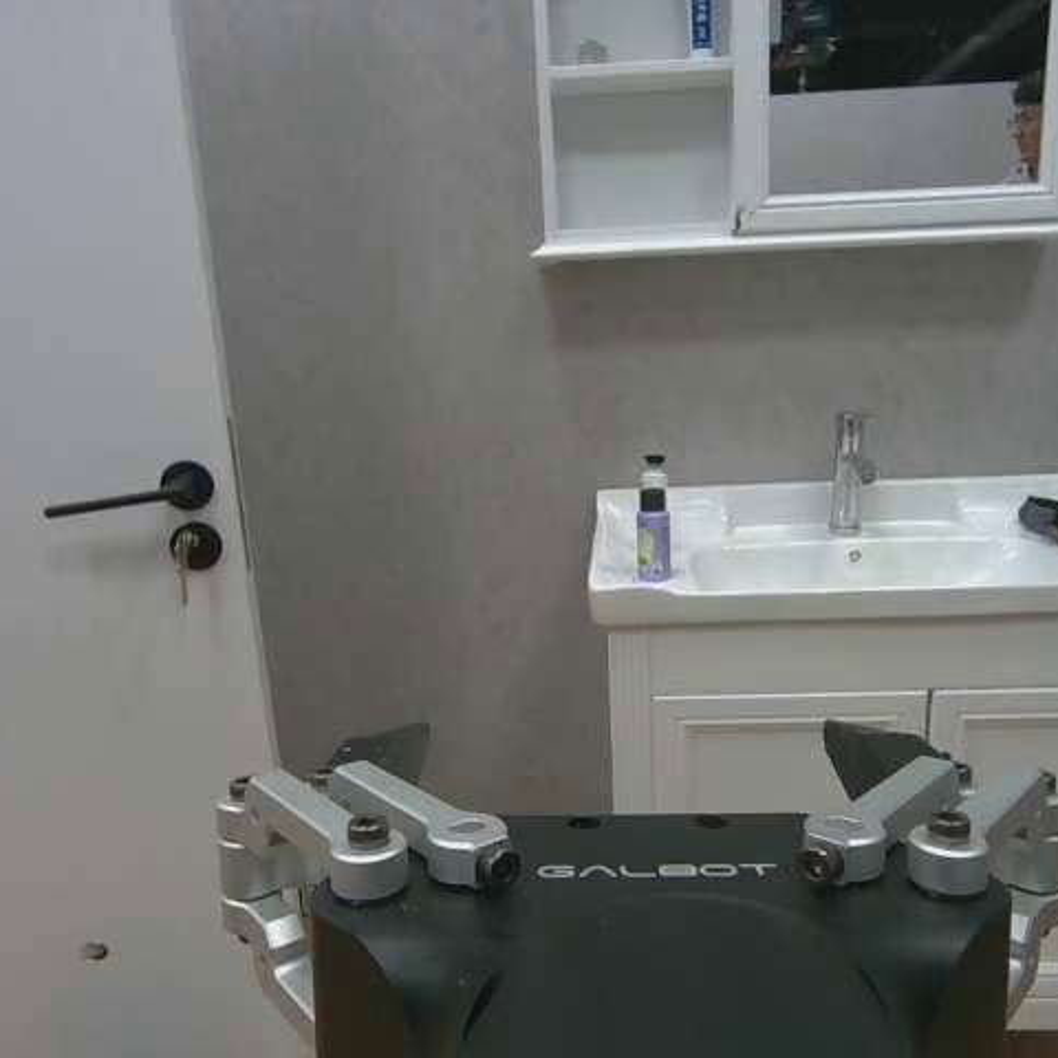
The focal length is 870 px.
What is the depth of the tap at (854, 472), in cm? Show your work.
True size: about 19.1 cm
Edge pixels: (851, 533), (859, 412)
Apparent size = sqrt((859 - 851)^2 + (533 - 412)^2) = 121 px
Distance = focal length * true size / apparent size = 870 * 19.1 / 121 = 137.3 cm
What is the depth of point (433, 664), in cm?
153.9
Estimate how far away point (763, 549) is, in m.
1.332
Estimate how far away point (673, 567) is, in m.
1.215
